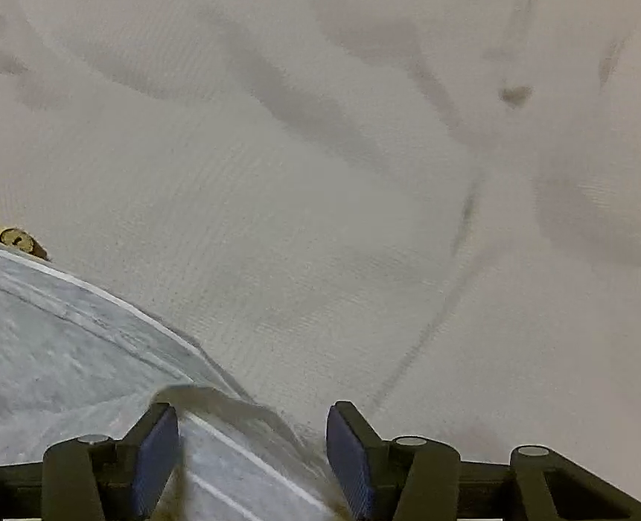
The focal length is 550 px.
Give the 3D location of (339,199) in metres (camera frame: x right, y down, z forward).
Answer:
(0.007, -0.022, 0.200)

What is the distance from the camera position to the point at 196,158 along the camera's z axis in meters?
0.201

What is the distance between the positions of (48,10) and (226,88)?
0.351 feet

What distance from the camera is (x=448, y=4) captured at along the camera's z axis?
24.4 centimetres

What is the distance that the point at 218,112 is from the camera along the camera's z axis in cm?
20.9

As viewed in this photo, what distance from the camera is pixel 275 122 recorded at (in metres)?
0.210

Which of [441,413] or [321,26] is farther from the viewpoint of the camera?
[321,26]

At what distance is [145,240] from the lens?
0.187m

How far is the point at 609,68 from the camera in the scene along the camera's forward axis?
8.55 inches

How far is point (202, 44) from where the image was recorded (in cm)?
22.1

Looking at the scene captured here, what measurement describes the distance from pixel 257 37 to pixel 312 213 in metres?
0.088

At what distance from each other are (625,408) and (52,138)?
234 mm

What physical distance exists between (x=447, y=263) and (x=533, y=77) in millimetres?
103

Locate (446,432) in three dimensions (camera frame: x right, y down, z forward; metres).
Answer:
(0.041, 0.054, 0.167)

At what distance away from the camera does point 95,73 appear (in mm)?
212

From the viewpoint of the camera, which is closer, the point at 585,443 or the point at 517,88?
the point at 585,443

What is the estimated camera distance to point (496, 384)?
0.171 m

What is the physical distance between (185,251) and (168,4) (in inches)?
4.94

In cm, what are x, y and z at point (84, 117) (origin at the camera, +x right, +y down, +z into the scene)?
(-9.4, -6.0, 20.4)

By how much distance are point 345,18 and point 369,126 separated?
0.200ft

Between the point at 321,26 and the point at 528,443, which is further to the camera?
the point at 321,26
